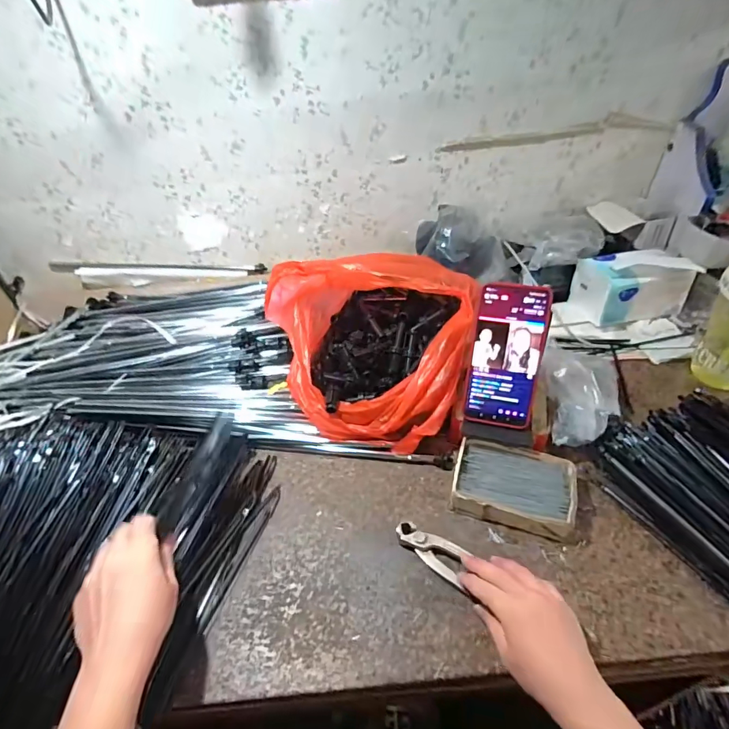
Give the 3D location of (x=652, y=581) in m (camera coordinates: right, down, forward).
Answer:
(0.294, 0.222, 0.437)

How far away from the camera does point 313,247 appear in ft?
2.653

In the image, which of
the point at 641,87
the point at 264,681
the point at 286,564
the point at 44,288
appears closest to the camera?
the point at 264,681

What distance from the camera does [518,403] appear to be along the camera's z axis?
49.8 centimetres

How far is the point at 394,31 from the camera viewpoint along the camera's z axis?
59.0 centimetres

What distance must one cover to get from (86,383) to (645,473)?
2.606 ft

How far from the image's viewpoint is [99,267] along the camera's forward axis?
0.790 metres

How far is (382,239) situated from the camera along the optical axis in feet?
2.672

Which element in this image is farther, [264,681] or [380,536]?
[380,536]

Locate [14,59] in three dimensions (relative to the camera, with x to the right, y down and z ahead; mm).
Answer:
(-467, -408, 570)

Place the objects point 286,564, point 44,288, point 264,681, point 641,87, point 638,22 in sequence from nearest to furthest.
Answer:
point 264,681 < point 286,564 < point 638,22 < point 641,87 < point 44,288

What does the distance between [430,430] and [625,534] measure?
237 millimetres

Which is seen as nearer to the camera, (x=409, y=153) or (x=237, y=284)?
(x=409, y=153)

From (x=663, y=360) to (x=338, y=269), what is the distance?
50.9 centimetres

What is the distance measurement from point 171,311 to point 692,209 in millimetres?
900

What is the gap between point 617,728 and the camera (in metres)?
0.296

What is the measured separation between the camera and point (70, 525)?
456 millimetres

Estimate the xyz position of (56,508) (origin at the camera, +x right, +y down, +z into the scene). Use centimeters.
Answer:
(-33.3, 15.5, 46.2)

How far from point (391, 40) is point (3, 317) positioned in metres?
0.768

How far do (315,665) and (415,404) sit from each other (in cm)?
28.1

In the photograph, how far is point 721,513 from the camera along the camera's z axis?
461 millimetres

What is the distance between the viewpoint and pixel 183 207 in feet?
2.432

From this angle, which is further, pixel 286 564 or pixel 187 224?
pixel 187 224
